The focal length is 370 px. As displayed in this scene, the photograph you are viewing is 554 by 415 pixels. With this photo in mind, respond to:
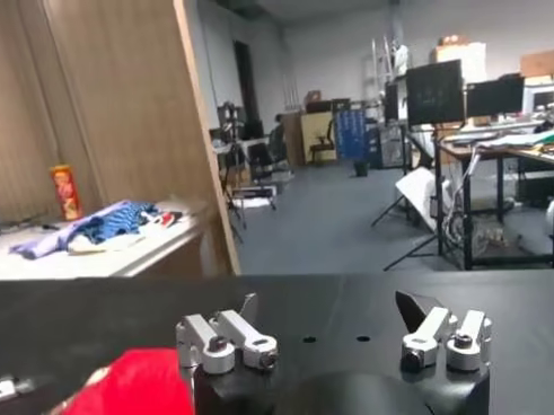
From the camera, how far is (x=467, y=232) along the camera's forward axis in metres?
2.040

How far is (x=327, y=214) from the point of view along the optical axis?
13.049 ft

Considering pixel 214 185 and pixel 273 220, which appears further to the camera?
pixel 273 220

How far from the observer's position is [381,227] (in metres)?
3.309

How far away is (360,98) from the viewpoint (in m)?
7.095

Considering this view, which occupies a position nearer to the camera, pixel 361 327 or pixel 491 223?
pixel 361 327

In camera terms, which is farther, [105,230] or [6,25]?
[6,25]

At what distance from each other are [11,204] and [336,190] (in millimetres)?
3892

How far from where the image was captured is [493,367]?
13.75 inches

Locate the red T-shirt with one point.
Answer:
(140, 381)

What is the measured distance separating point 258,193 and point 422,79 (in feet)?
10.823

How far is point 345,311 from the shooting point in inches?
19.65

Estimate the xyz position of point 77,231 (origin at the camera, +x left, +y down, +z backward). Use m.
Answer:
(0.530, 0.065, -1.037)

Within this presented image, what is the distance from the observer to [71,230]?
1046mm

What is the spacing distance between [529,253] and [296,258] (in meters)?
1.626

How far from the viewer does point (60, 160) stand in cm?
188.6

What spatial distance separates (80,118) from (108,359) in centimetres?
129.1

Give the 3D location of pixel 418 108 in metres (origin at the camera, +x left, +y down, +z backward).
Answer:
(-0.795, -0.556, -2.038)
